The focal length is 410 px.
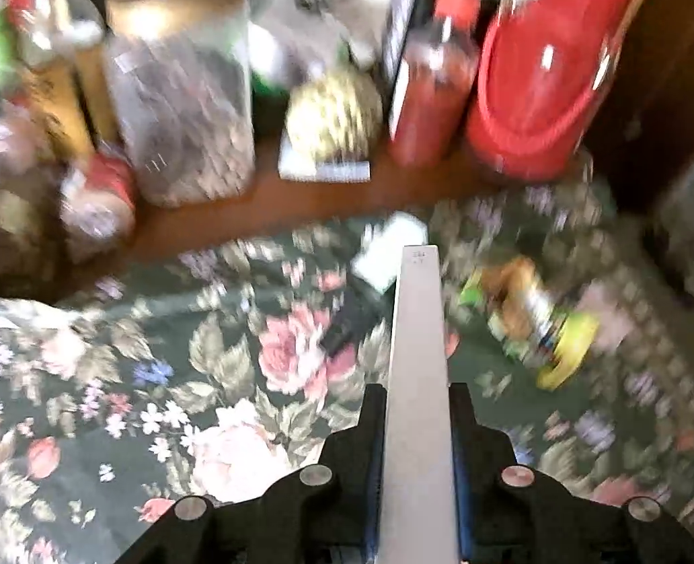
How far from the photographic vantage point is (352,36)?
1.098 feet

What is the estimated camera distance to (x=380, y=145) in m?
0.308

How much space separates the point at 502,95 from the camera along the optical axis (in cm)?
25.2

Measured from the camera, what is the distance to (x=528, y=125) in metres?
0.249

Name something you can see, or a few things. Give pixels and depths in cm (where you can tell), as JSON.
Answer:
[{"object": "red sauce bottle", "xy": [434, 87], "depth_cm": 25.4}, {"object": "flat grey card box", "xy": [417, 432], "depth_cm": 9.9}, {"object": "crumpled yellow wrapper", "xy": [532, 323], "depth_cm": 23.3}, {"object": "table", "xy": [15, 432]}]

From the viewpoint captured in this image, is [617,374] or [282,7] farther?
[282,7]

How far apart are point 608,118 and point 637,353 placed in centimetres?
150.8

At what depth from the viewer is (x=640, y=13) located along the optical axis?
0.952 m

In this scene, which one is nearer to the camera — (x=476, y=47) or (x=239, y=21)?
(x=239, y=21)

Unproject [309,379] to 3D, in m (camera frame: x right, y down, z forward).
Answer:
(-0.020, 0.050, 0.210)

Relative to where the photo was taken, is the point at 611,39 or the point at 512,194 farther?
the point at 512,194

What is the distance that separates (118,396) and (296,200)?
0.549ft

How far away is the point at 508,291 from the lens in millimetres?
245

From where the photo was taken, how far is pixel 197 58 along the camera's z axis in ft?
0.593

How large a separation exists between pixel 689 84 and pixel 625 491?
1.464m

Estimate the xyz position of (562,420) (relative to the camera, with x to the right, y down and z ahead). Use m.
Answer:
(0.122, 0.080, 0.205)

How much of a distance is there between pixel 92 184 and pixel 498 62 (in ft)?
0.907

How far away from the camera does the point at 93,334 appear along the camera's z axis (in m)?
0.207
